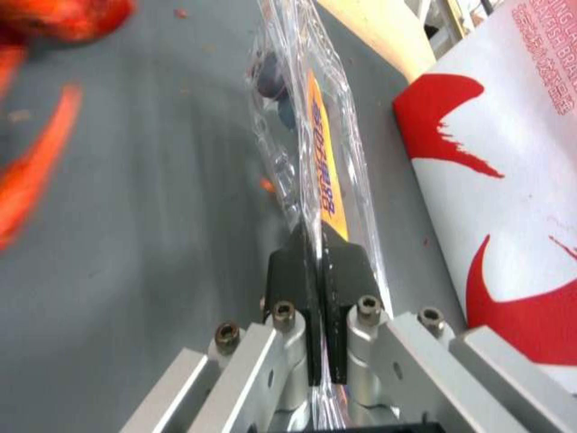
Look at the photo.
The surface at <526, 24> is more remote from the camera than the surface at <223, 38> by 7.0 cm.
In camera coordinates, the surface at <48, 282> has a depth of 11.0 cm.
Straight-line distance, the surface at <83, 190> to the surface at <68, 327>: 4.4 cm.
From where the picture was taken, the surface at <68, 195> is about 12.2 cm away.
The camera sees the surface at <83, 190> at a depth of 12.7 cm.
